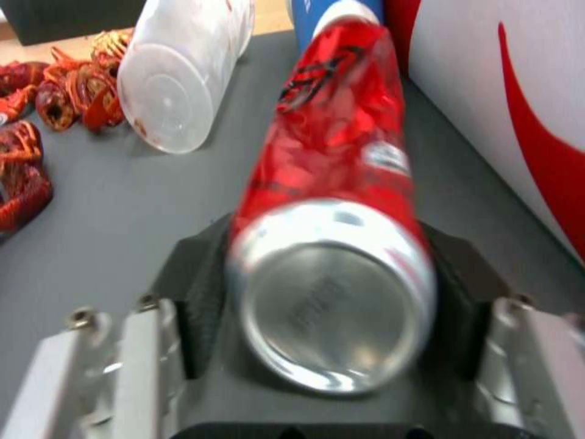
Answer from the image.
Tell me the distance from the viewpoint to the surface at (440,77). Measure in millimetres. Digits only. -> 181
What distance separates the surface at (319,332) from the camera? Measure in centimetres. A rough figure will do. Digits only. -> 8
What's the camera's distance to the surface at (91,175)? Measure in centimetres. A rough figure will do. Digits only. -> 20
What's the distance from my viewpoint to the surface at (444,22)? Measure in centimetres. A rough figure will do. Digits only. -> 16
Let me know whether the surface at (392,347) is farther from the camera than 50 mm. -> yes
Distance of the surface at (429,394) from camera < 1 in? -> no
